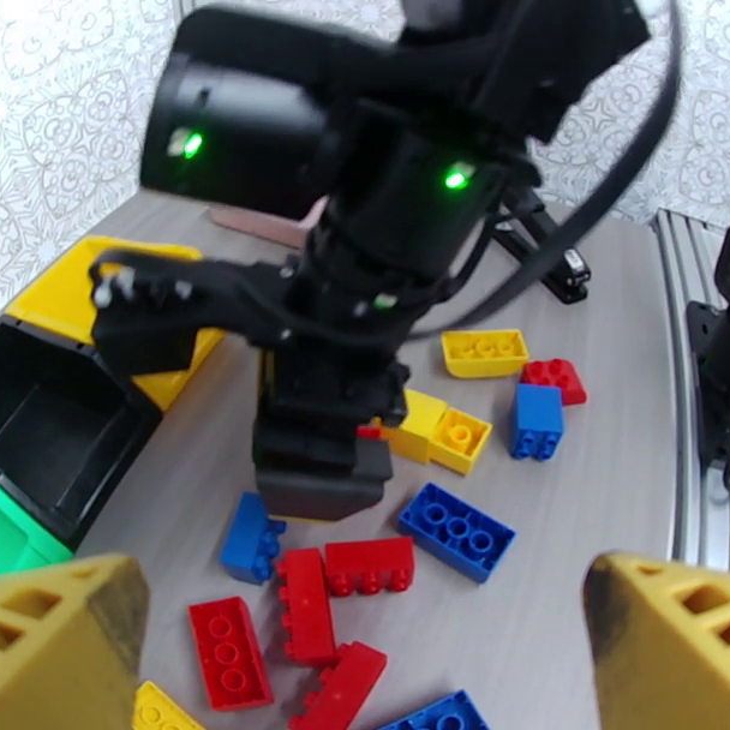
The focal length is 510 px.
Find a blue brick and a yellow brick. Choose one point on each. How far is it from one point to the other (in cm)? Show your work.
Blue brick: pixel (443, 526), depth ~ 27.9 cm
Yellow brick: pixel (410, 440), depth ~ 31.7 cm
Offset across the image ~ 4.9 cm
Depth offset = 31.7 - 27.9 = 3.8 cm
Straight-line distance = sqrt(offset across the image**2 + depth offset**2) = sqrt(4.9**2 + 3.8**2) = 6.2 cm
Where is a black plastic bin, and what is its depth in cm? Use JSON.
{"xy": [33, 406], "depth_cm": 37.4}
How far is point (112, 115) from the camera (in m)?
0.60
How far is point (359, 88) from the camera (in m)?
0.13
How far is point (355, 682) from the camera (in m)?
0.20
